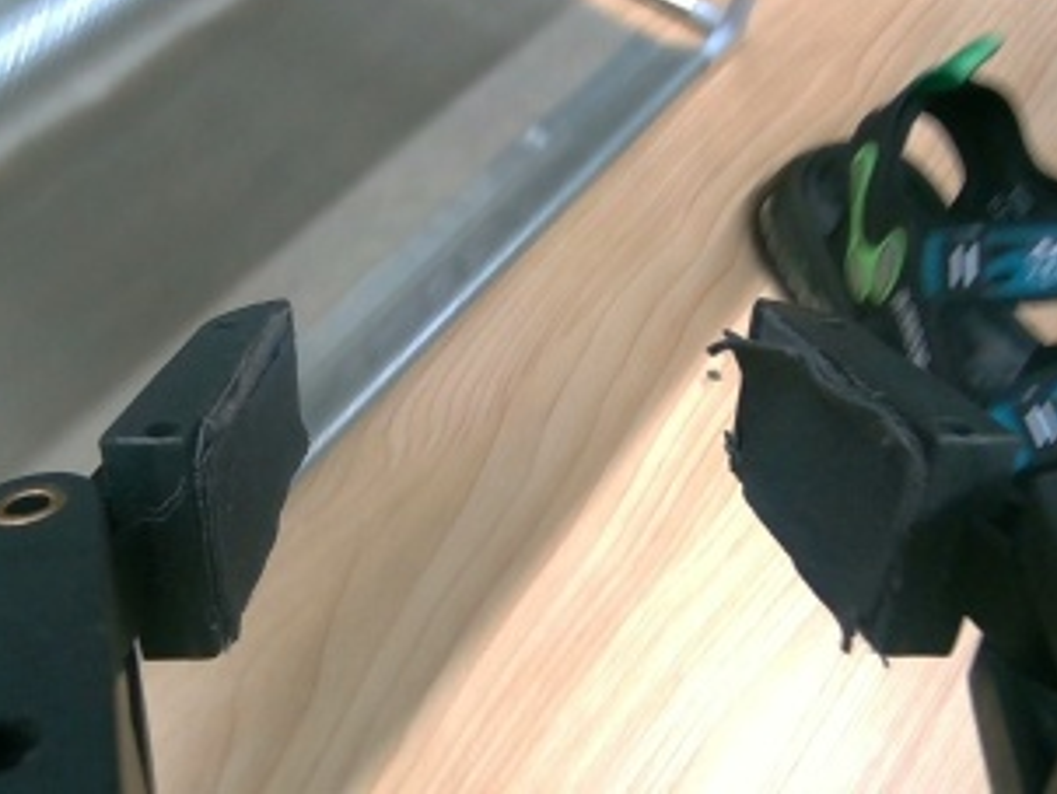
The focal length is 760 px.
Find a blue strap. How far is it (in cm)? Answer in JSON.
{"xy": [1006, 260], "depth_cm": 22.5}
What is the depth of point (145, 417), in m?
0.08
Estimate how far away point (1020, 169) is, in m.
0.26
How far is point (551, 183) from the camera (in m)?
0.34
